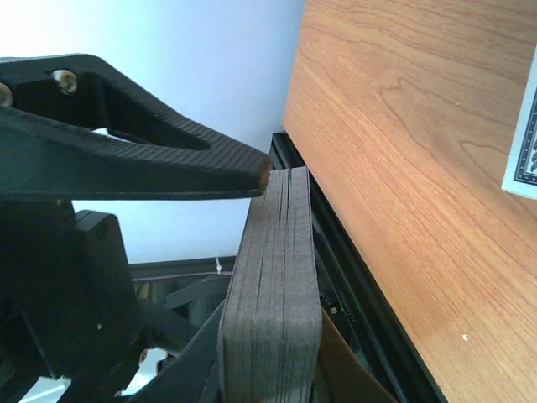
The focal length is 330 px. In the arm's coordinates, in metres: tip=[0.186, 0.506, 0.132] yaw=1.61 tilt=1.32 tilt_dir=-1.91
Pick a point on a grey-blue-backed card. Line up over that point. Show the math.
Grey-blue-backed card: at (521, 172)
Going straight down, the gripper lands: right of the image
Gap right in the image ≈ -0.006 m
Gap up in the image ≈ 0.042 m
Image right, in the arm's axes = (cos(yaw), sin(yaw)) = (cos(1.61), sin(1.61)) = (-0.039, 0.999)
Image up, in the arm's axes = (-sin(yaw), cos(yaw)) = (-0.999, -0.039)
Move = gap right × image right + gap up × image up = -0.006 × (-0.039, 0.999) + 0.042 × (-0.999, -0.039) = (-0.042, -0.008) m
Target = tip + move = (0.186, 0.506) + (-0.042, -0.008) = (0.144, 0.498) m
Distance to move = √((-0.042)² + (-0.008)²) = 0.043 m
Lined up before the move (within 0.02 m)? 0.043 ≥ 0.02, so no
